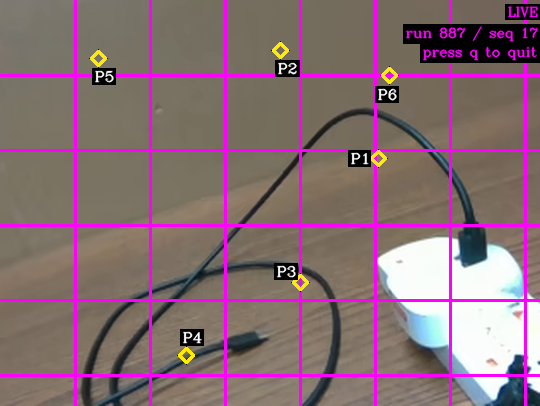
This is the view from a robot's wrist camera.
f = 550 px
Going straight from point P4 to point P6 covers 39 centimetres.
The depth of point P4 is 38 centimetres.
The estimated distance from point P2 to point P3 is 27 centimetres.
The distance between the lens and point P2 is 59 centimetres.
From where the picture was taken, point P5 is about 55 centimetres away.
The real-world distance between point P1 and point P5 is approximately 32 centimetres.
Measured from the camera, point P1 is 62 centimetres away.
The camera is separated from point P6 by 63 centimetres.
